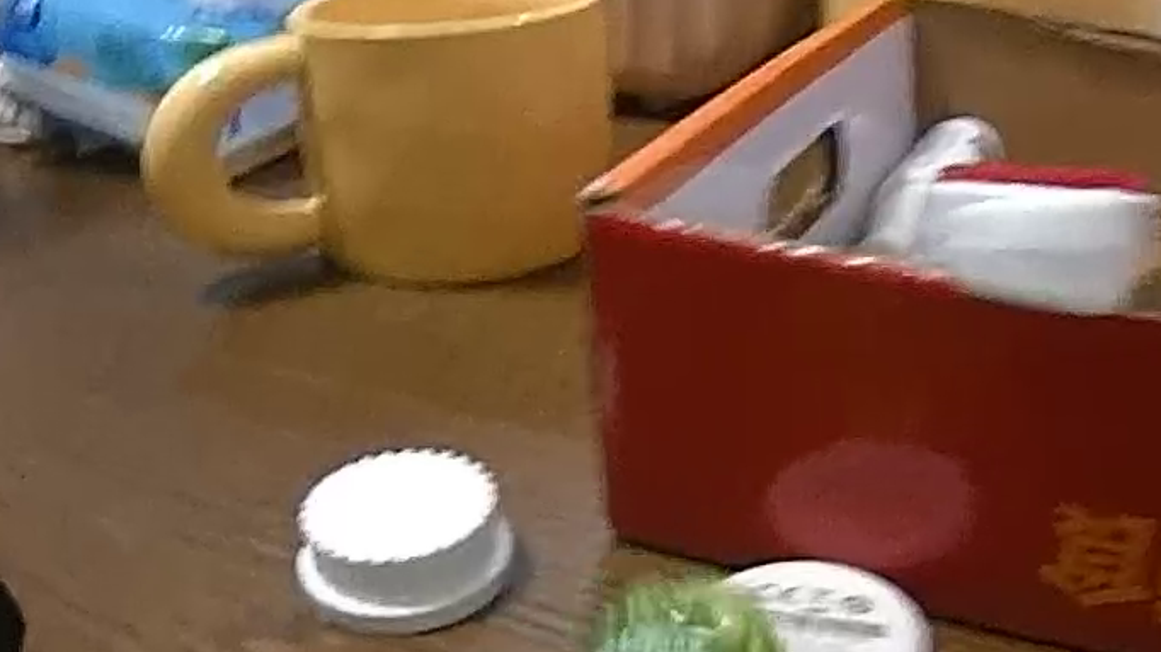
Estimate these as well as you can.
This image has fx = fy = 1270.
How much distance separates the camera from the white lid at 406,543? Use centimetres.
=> 23.0 cm
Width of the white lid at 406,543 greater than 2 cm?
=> yes
